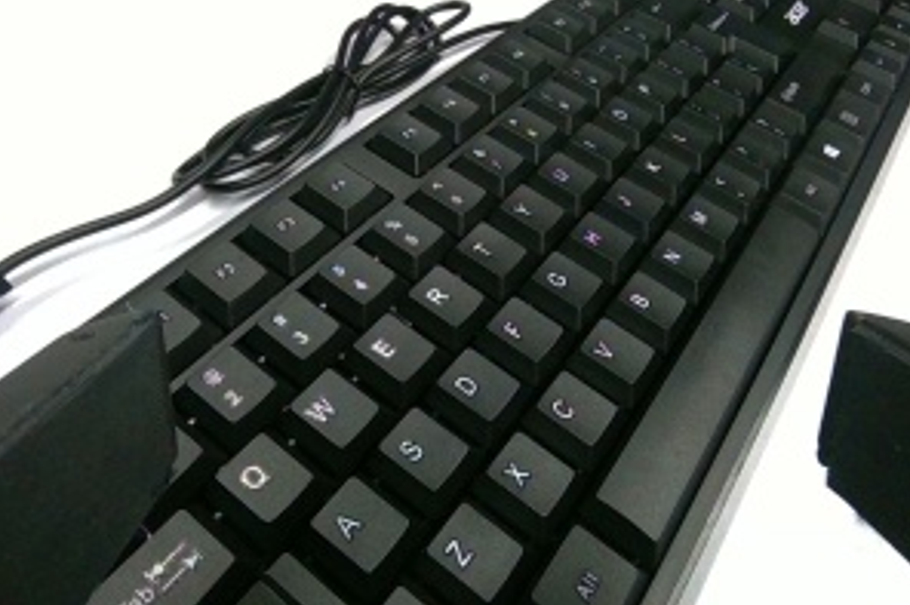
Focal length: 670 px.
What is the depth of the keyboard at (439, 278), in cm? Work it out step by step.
True size ≈ 13.0 cm
Edges: (262, 198), (757, 423)
Size in pixels = √((757 − 262)² + (423 − 198)²) = 544 px
Distance = focal length × true size / size in pixels = 670 × 13.0 / 544 = 16.0 cm
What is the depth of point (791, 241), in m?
0.185
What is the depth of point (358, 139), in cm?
19.0
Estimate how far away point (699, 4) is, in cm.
26.2
